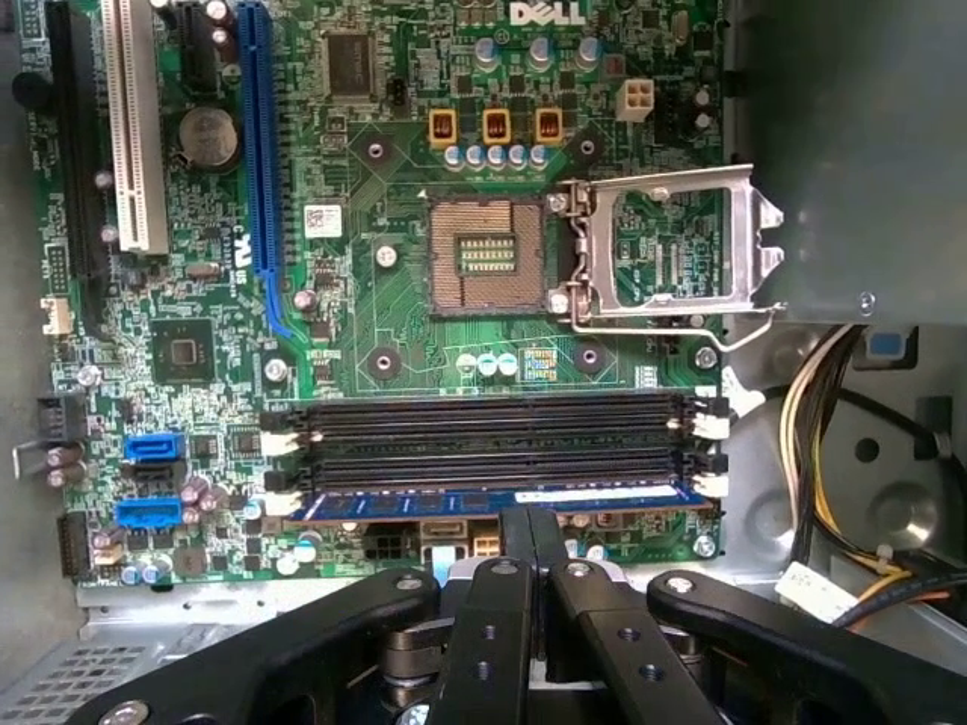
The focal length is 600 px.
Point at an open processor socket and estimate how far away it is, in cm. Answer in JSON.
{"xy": [487, 254], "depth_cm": 21.4}
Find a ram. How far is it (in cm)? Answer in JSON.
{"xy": [455, 496], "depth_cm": 20.7}
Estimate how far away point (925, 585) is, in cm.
18.4
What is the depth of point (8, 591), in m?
0.194
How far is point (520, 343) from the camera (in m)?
0.219
